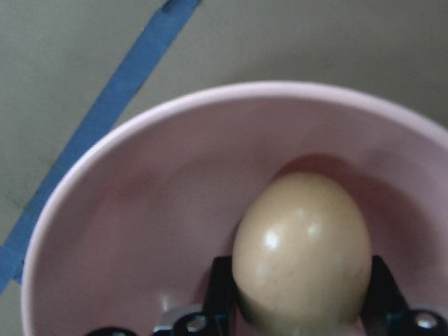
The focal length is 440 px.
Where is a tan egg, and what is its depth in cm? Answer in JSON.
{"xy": [302, 256], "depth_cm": 12.6}
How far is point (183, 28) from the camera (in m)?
0.147
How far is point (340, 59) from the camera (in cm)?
14.4
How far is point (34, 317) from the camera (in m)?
0.117
